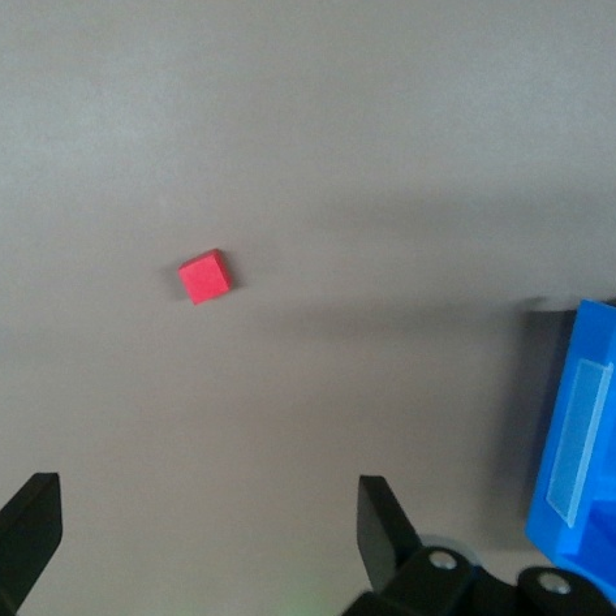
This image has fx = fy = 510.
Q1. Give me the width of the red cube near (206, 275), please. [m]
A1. Approx. 0.041 metres

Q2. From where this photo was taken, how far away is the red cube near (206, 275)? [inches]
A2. Approx. 17.1 inches

